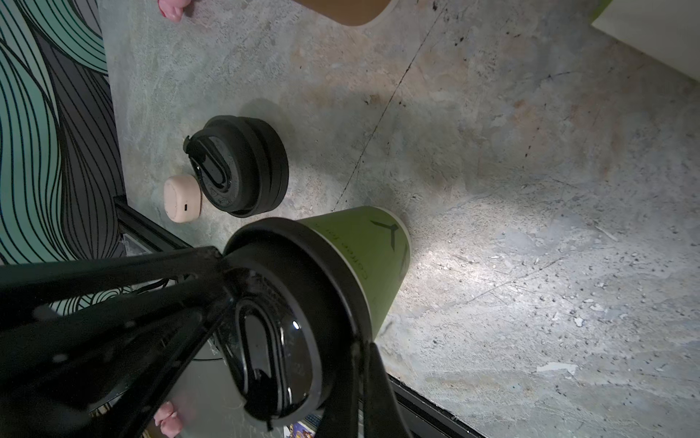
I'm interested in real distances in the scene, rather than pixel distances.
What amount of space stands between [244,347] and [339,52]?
0.19 metres

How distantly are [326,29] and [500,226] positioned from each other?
18.5 centimetres

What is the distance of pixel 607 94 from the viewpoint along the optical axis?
0.406 feet

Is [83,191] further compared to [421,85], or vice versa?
[83,191]

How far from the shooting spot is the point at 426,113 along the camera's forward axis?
167 mm

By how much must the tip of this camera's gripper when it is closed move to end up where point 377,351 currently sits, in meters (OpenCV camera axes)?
(0.007, -0.007, -0.010)

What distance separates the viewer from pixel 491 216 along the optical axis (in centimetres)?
16.1

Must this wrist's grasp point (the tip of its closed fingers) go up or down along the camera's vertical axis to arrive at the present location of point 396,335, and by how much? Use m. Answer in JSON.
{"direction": "down", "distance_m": 0.048}

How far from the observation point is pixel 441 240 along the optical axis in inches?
7.11

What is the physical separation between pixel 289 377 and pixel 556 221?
162 millimetres

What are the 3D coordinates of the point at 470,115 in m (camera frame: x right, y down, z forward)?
(0.069, -0.059, 0.155)

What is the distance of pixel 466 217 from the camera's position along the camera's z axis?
169 millimetres

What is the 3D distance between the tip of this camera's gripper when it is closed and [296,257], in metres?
0.04

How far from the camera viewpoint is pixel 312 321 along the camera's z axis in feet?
0.28

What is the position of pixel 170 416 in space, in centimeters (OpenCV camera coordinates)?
(-41.5, 40.9, 53.5)

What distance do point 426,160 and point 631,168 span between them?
0.342 feet

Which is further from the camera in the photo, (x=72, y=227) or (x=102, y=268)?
(x=72, y=227)

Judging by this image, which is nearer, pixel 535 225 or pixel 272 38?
pixel 535 225

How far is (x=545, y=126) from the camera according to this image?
0.14m

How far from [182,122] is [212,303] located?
0.30 meters

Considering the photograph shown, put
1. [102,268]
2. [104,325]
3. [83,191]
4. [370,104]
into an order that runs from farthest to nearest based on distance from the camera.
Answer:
[83,191]
[370,104]
[102,268]
[104,325]

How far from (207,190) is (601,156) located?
29.6 cm

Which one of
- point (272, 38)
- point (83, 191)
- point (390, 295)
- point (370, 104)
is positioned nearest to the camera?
point (390, 295)

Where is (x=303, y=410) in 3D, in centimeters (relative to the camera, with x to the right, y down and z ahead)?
(-2.2, 7.1, 9.5)

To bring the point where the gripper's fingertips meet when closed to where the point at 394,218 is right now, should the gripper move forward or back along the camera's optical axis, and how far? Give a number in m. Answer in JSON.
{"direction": "forward", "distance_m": 0.088}

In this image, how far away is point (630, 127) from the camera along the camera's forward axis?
0.12 metres

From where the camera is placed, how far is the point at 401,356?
0.22 metres
